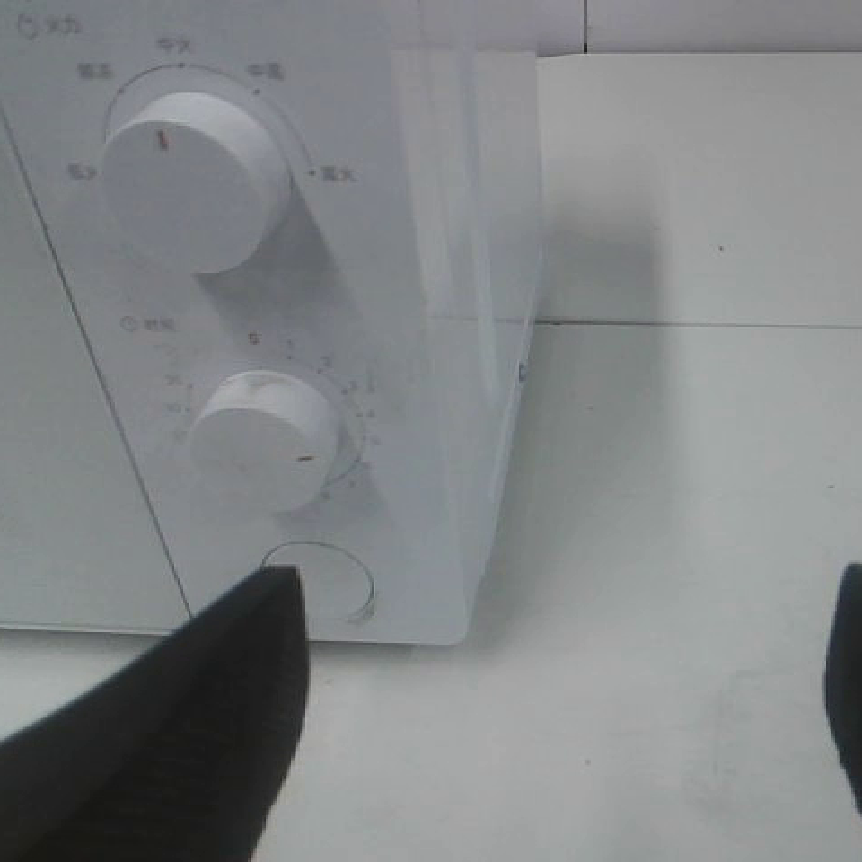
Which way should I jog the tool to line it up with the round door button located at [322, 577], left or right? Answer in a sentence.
Relative to my fingers, the round door button located at [322, 577] is on my left.
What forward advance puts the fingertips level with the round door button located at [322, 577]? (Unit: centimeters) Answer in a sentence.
The gripper's remaining advance to be level with the round door button located at [322, 577] is 14.9 cm.
